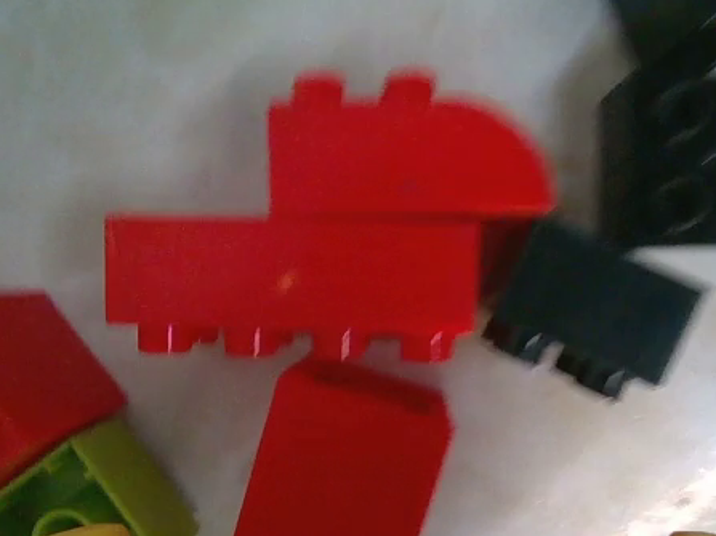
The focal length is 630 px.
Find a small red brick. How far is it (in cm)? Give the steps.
Position in the image: (340, 511)
Edge pixels: (254, 466), (424, 518)
Span in pixels = √((424 - 254)² + (518 - 466)²) = 178 px
Real span ≈ 3.1 cm
Distance = focal length × real span / span in pixels = 630 × 3.1 / 178 = 11.0 cm
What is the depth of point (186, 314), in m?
0.108
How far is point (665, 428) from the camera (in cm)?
13.8
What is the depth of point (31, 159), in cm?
13.8
